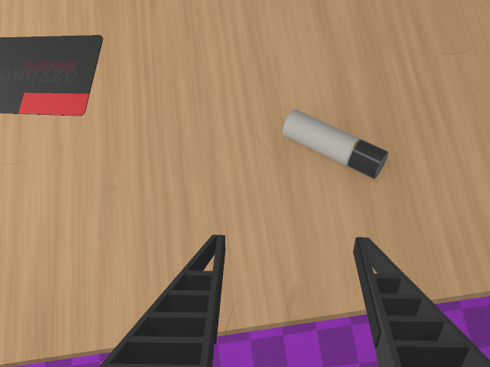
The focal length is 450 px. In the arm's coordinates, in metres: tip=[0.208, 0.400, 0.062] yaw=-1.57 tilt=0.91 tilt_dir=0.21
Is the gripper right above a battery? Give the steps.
Battery: at (335, 143)
Going straight down, the gripper lands at: (321, 262)
Error right in the picture ≈ 0.009 m
Error up in the picture ≈ 0.053 m
Picture right, in the arm's axes = (cos(yaw), sin(yaw)) = (cos(-1.57), sin(-1.57)) = (0.001, -1.000)
Picture up, in the arm's axes = (-sin(yaw), cos(yaw)) = (1.000, 0.001)
Move = error right * picture right + error up * picture up = 0.009 * (0.001, -1.000) + 0.053 * (1.000, 0.001) = (0.053, -0.009) m
Target = tip + move = (0.208, 0.400) + (0.053, -0.009) = (0.261, 0.391) m
Length of the move = sqrt(0.053^2 + (-0.009)^2) = 0.054 m
Lined up (within 0.02 m)? 0.054 >= 0.02, so no
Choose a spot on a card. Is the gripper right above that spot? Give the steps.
Card: at (41, 74)
Going straight down, the gripper lands at: (321, 262)
Error right in the picture ≈ -0.174 m
Error up in the picture ≈ 0.117 m
Picture right, in the arm's axes = (cos(yaw), sin(yaw)) = (cos(-1.57), sin(-1.57)) = (0.001, -1.000)
Picture up, in the arm's axes = (-sin(yaw), cos(yaw)) = (1.000, 0.001)
Move = error right * picture right + error up * picture up = -0.174 * (0.001, -1.000) + 0.117 * (1.000, 0.001) = (0.117, 0.174) m
Target = tip + move = (0.208, 0.400) + (0.117, 0.174) = (0.325, 0.574) m
Length of the move = sqrt(0.117^2 + 0.174^2) = 0.210 m
Lined up (within 0.02 m)? 0.210 >= 0.02, so no
